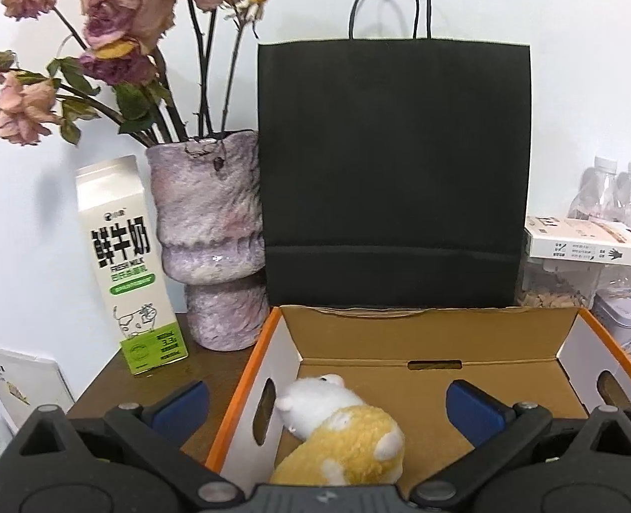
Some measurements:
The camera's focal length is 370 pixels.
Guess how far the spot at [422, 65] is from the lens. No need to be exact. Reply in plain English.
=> From the viewpoint of this photo, the spot at [422, 65] is 29cm away.
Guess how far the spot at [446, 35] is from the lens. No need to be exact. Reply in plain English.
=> From the viewpoint of this photo, the spot at [446, 35] is 36cm away.
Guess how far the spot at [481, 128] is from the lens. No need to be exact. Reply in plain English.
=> From the viewpoint of this photo, the spot at [481, 128] is 29cm away.
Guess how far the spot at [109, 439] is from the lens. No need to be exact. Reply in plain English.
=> From the viewpoint of this photo, the spot at [109, 439] is 8cm away.
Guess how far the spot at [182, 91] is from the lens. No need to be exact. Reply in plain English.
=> From the viewpoint of this photo, the spot at [182, 91] is 43cm away.
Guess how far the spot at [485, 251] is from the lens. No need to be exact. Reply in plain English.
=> From the viewpoint of this photo, the spot at [485, 251] is 33cm away.
